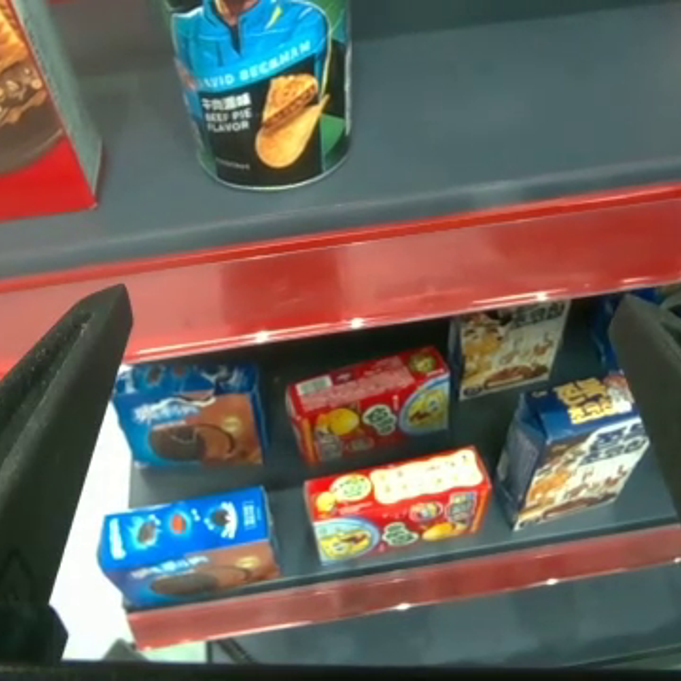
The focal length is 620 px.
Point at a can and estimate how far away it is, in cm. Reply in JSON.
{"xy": [260, 48], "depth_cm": 20.5}
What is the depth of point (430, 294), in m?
0.25
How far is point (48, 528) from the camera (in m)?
0.09
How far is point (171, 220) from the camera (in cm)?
24.0
